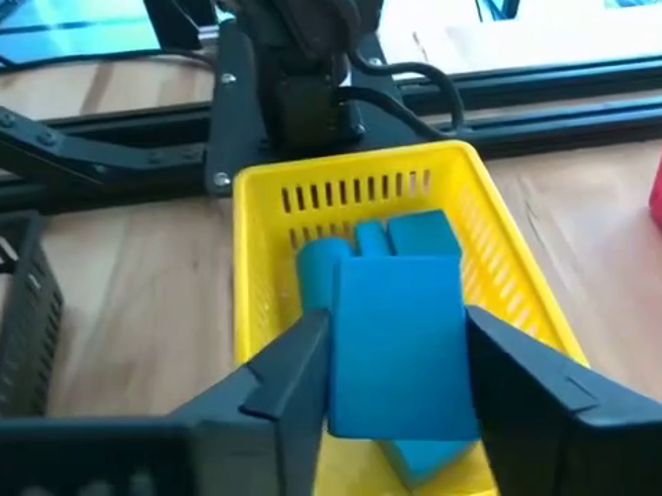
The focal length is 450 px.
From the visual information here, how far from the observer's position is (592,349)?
0.671ft

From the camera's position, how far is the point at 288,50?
8.63 inches

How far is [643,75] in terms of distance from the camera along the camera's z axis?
0.32 metres

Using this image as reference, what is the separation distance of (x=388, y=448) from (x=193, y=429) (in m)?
0.15

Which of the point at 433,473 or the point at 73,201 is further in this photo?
the point at 73,201

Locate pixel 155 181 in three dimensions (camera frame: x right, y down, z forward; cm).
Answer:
(-10.7, -4.1, 27.9)

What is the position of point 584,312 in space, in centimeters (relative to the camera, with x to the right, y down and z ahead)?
(12.7, 3.2, 21.7)

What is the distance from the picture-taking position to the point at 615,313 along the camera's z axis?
215mm

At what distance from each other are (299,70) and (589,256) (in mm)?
184

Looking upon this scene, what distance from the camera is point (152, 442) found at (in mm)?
37

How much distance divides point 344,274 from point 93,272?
0.679 feet

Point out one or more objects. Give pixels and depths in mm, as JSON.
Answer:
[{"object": "blue block", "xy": [397, 331], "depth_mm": 95}]

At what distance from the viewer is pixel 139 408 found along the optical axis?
20.5 centimetres

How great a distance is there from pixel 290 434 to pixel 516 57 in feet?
1.27

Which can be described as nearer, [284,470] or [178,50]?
[284,470]

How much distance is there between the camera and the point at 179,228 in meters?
0.27

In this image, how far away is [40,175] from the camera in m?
0.26
